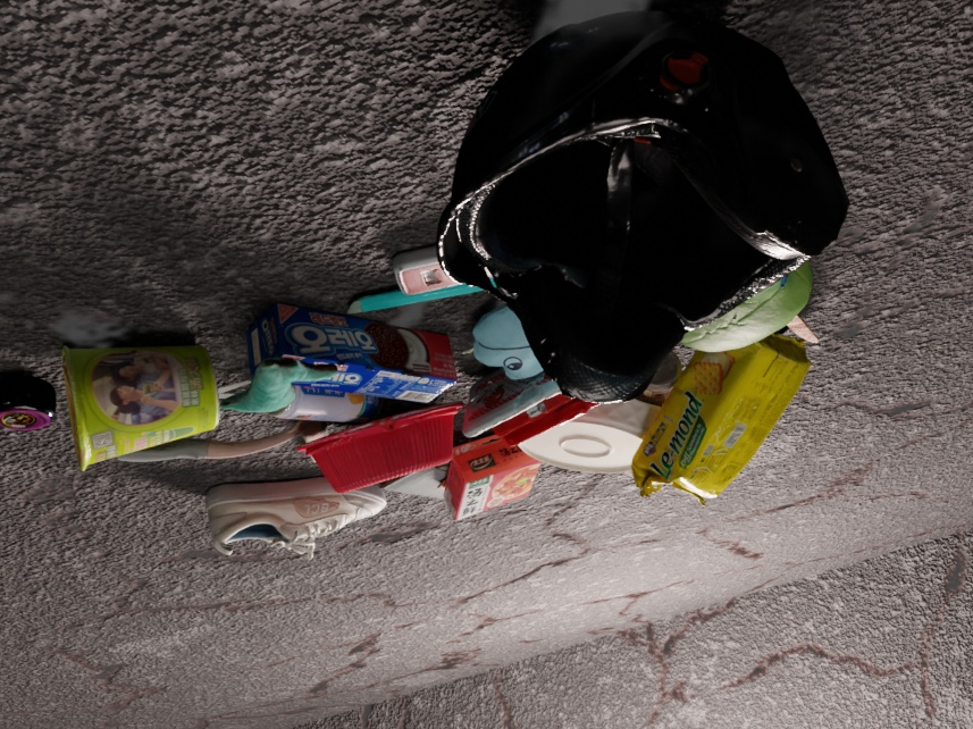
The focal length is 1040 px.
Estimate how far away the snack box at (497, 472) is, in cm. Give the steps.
Edges: (445, 496), (540, 463)
Real size across the view ≈ 13.1 cm
Size in pixels = √((540 - 445)² + (496 - 463)²) = 101 px
Depth = focal length × real size / size in pixels = 1040 × 13.1 / 101 = 134.9 cm
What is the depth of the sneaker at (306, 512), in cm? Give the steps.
Edges: (207, 519), (385, 506)
Real size across the view ≈ 23.3 cm
Size in pixels = √((385 - 207)² + (519 - 506)²) = 178 px
Depth = focal length × real size / size in pixels = 1040 × 23.3 / 178 = 136.1 cm
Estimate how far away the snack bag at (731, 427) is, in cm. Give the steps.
Edges: (641, 494), (801, 342)
Real size across the view ≈ 25.9 cm
Size in pixels = √((801 - 641)² + (494 - 342)²) = 221 px
Depth = focal length × real size / size in pixels = 1040 × 25.9 / 221 = 121.9 cm
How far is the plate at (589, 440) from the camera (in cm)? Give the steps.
Edges: (518, 445), (648, 427)
Real size across the view ≈ 16.0 cm
Size in pixels = √((648 - 518)² + (445 - 427)²) = 131 px
Depth = focal length × real size / size in pixels = 1040 × 16.0 / 131 = 127.0 cm
